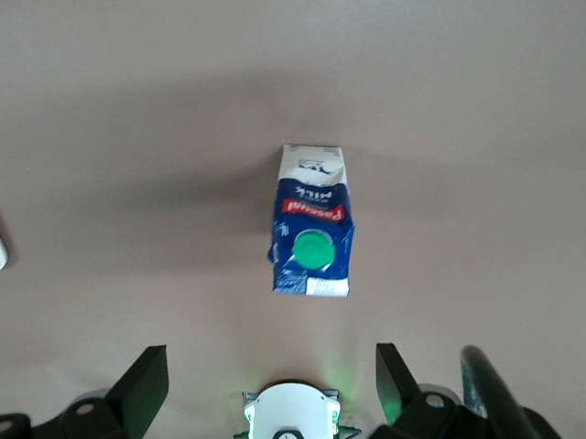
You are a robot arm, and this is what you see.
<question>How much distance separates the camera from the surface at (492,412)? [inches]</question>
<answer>3.8in.</answer>
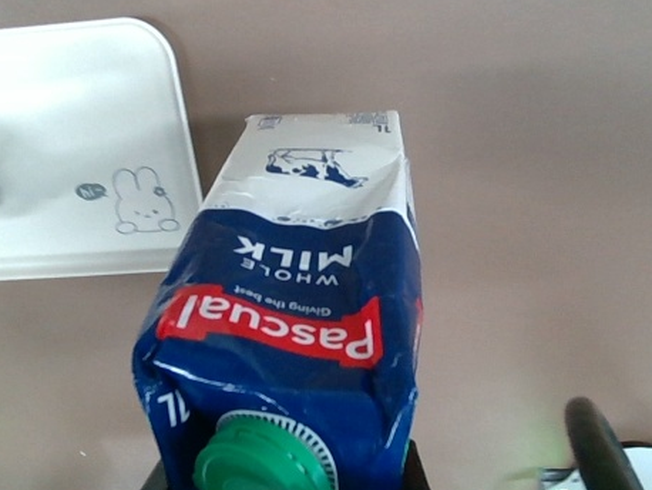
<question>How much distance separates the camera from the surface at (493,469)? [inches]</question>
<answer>25.2in.</answer>
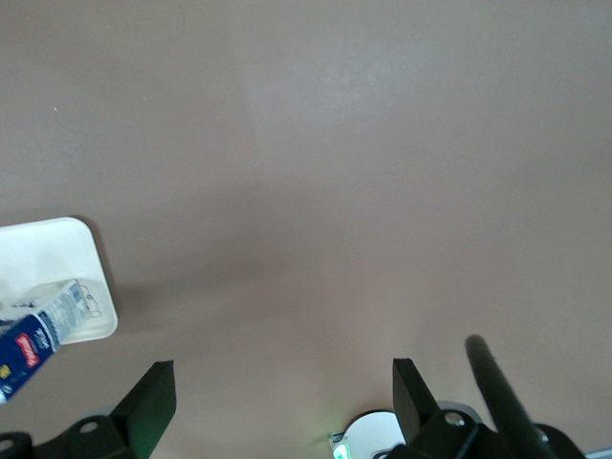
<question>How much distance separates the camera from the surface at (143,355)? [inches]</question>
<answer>26.5in.</answer>
